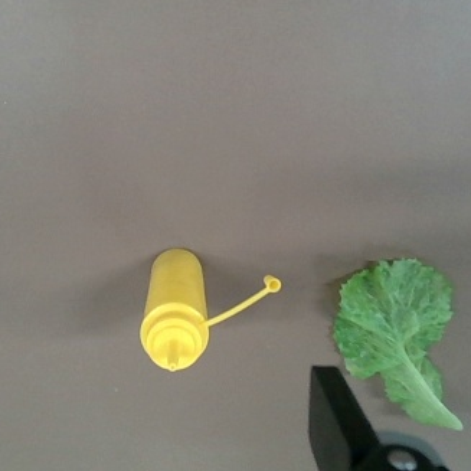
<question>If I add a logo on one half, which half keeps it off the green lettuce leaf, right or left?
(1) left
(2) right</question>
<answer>1</answer>
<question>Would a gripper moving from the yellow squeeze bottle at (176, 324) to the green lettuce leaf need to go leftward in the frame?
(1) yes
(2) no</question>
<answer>2</answer>
